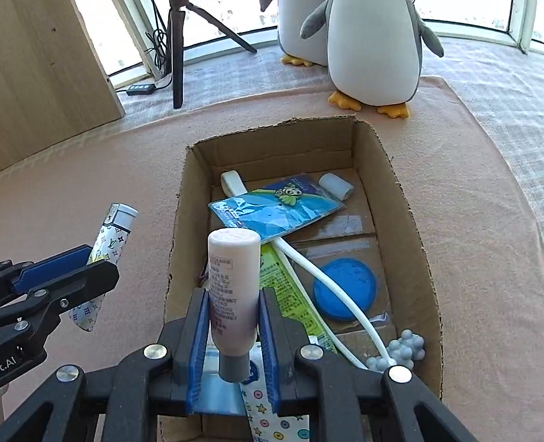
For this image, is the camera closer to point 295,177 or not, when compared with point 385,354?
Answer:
no
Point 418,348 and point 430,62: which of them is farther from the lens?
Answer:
point 430,62
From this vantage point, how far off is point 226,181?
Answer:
~273 millimetres
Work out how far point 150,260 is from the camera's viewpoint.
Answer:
~275 millimetres
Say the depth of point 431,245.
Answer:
~240 millimetres
